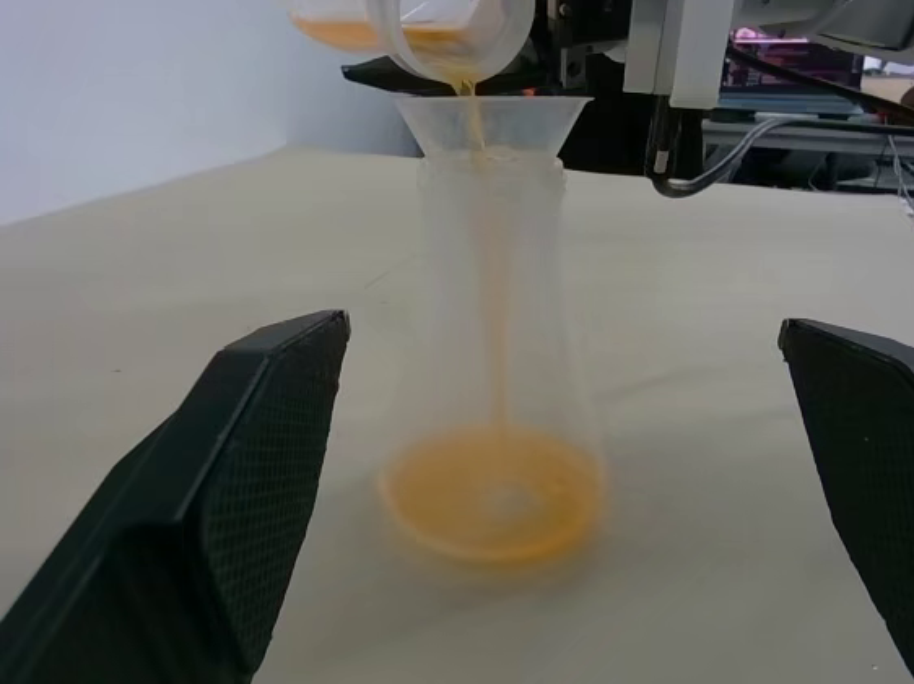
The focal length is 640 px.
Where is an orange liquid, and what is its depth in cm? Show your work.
Location: (482, 504)
Edges: (383, 495), (600, 495)
Size in pixels = 600 - 383 = 217 px
Real size ≈ 8.8 cm
Distance from the camera = focal length · real size / size in pixels = 640 · 8.8 / 217 = 26.0 cm
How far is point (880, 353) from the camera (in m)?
0.077
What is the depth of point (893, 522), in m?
0.072
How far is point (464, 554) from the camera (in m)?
0.231
